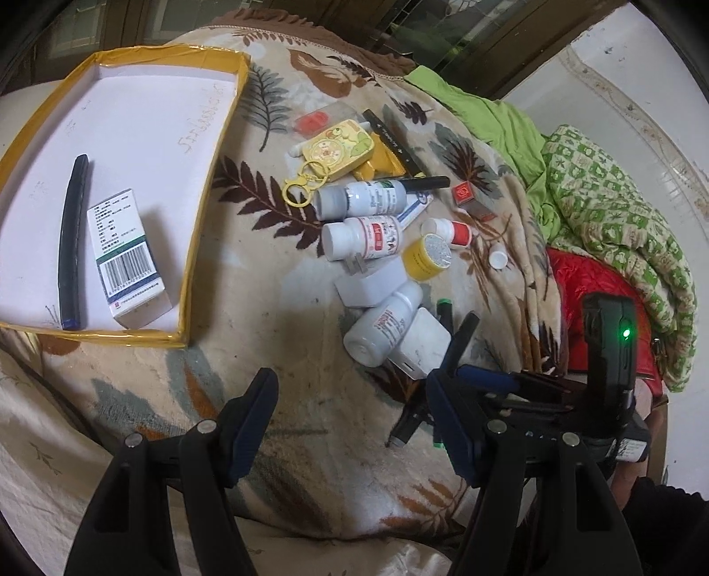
Operator: Seen from the camera, which is farther off, the spot at pixel (298, 75) or the spot at pixel (213, 438)?
Robot: Looks like the spot at pixel (298, 75).
Operator: Work out how far the spot at pixel (437, 128) is from the camera's viewpoint. Round it.
Robot: Estimated at 39 centimetres.
Operator: What's the camera depth reading for the spot at pixel (218, 379)? Round it.
Robot: Close to 15 centimetres.
Operator: is the spot at pixel (247, 113) more distant from the lens than the spot at pixel (161, 140)
True or false?
Robot: true
Operator: Would the spot at pixel (319, 147) be more than 36 centimetres from the camera in this shot? True or false?
Robot: false
